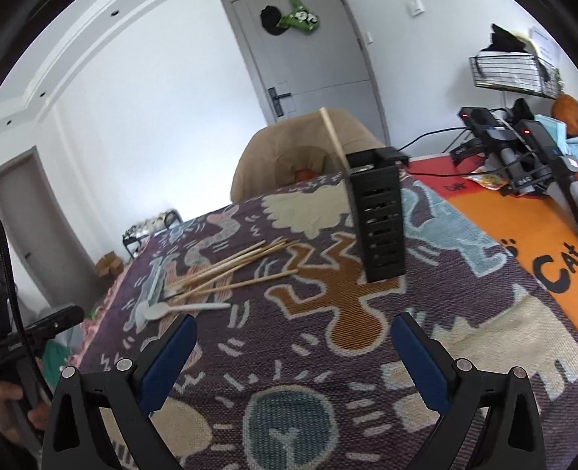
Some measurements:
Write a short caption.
A gripper faces a table with a patterned cloth, wooden sticks, white utensils and a slotted holder.
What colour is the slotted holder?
Black
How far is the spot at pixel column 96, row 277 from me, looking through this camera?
202.5 centimetres
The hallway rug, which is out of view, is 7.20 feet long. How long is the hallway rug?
7.20 feet
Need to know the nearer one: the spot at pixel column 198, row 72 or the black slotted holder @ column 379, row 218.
the black slotted holder @ column 379, row 218
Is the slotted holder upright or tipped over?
Upright
